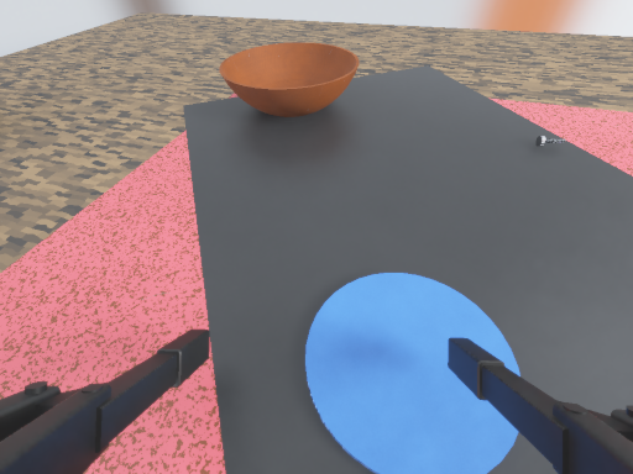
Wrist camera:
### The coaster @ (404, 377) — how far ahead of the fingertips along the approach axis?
0.8 centimeters

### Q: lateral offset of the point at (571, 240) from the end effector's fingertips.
right by 16.4 centimeters

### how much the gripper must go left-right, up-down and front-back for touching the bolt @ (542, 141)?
right by 19.6 centimeters, then up by 14.2 centimeters, then forward by 14.8 centimeters

